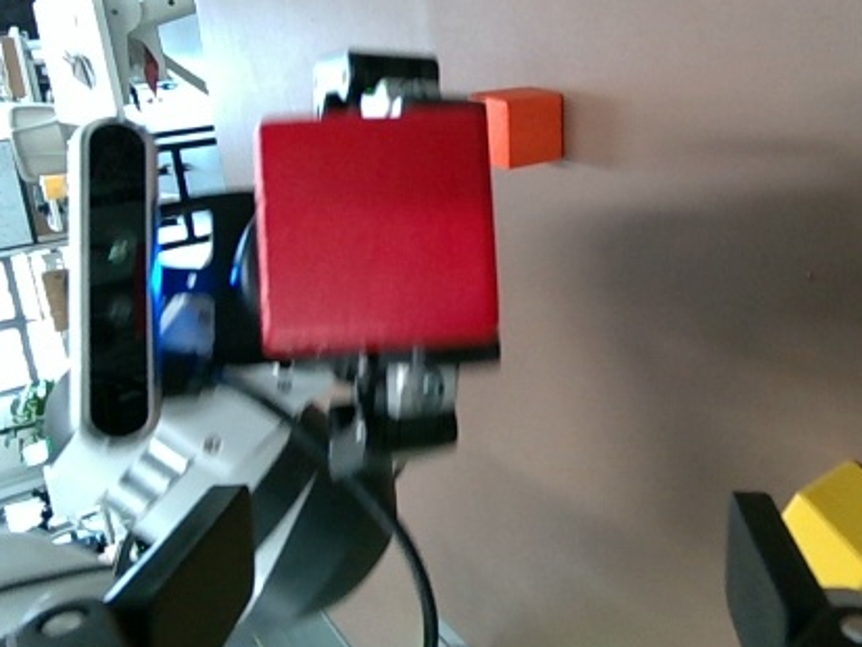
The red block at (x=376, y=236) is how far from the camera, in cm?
I'd say 19.5 cm.

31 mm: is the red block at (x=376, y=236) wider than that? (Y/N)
Y

